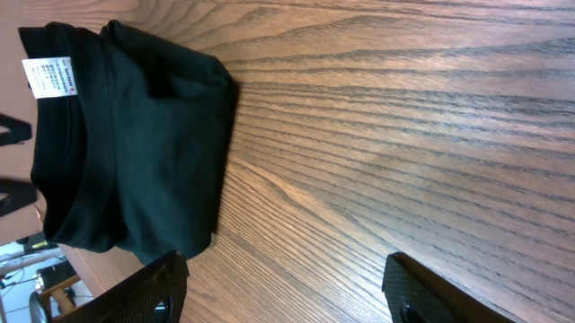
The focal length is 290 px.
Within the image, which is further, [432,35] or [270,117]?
[270,117]

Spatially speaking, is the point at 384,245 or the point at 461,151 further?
the point at 384,245

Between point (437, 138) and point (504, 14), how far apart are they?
6.2 centimetres

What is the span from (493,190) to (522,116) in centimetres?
3.7

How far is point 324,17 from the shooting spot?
0.600 ft

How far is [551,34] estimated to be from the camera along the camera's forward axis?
12.2 centimetres

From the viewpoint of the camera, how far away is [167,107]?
0.686ft

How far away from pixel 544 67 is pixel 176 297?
170mm

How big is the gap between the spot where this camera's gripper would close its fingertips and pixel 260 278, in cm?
18.0

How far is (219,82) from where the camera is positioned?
9.08 inches

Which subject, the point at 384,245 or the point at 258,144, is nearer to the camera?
the point at 384,245

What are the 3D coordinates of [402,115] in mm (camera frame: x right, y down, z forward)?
(66, -25, 163)

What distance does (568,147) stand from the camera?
0.124m

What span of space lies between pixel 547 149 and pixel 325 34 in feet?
0.428

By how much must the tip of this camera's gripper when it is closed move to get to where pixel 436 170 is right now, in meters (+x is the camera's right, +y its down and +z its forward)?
(0.082, -0.029, 0.063)

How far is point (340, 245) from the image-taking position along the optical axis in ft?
0.664

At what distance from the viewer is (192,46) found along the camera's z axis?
0.873ft

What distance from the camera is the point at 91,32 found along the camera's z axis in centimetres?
22.2

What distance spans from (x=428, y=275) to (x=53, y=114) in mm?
263

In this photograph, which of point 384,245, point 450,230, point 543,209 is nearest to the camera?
point 543,209

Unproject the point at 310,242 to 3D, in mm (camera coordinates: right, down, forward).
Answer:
(19, 62, 218)

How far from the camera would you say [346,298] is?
0.206 meters

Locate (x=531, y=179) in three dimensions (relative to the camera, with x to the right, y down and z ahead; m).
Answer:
(0.114, 0.009, 0.133)

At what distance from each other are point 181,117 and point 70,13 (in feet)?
1.218

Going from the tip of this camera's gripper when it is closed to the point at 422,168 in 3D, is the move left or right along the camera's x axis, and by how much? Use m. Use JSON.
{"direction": "right", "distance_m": 0.077}

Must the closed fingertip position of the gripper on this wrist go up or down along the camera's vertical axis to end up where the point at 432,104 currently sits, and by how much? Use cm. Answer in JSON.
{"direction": "up", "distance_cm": 6.4}

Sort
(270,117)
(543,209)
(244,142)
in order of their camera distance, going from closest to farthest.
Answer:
(543,209)
(270,117)
(244,142)
